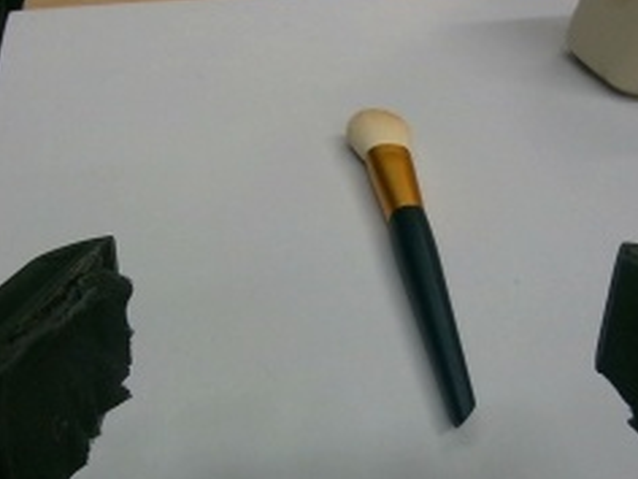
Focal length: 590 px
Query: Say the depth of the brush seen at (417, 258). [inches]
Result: Its depth is about 9.3 in.
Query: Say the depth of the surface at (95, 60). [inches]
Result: Its depth is about 14.6 in.
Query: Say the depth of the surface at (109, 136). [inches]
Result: Its depth is about 12.2 in.
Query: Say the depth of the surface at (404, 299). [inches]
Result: Its depth is about 9.4 in.
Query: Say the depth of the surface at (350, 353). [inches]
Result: Its depth is about 8.6 in.
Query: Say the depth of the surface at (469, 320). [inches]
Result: Its depth is about 9.1 in.
